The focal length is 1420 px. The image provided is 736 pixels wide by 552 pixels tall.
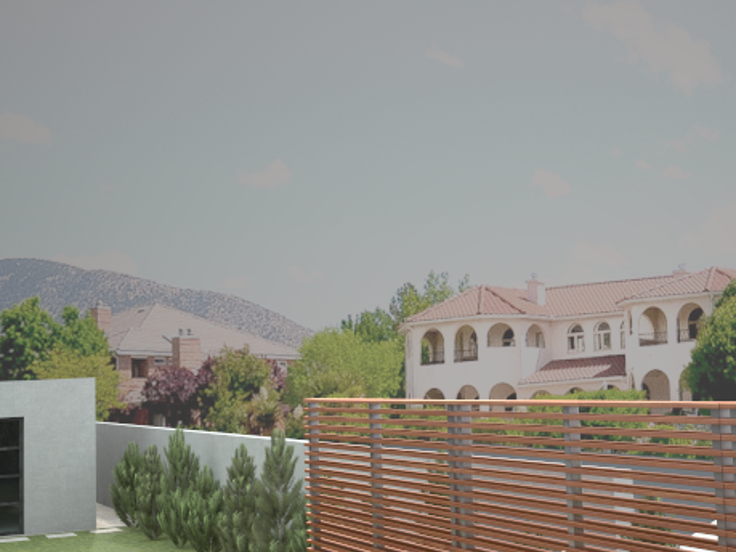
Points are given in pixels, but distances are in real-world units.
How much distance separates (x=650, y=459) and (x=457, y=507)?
291 centimetres

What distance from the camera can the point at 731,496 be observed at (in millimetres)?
7634

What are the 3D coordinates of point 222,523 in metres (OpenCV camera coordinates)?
(-1.94, 3.35, 19.78)

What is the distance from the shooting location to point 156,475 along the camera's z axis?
24.6 m

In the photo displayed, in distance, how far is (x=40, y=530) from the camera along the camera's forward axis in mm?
26891

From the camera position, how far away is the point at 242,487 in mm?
19819

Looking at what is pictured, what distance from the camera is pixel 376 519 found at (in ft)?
41.1

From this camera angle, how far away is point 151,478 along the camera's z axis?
80.5 feet

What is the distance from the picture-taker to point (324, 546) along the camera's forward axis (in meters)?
13.8

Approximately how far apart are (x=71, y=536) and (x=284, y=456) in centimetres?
786

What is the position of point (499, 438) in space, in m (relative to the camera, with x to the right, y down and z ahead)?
(0.95, 1.16, 10.16)

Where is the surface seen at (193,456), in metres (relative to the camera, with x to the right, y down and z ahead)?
(-2.75, 2.86, 23.29)

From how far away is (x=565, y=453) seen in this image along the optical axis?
931 cm

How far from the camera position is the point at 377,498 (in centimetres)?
1262
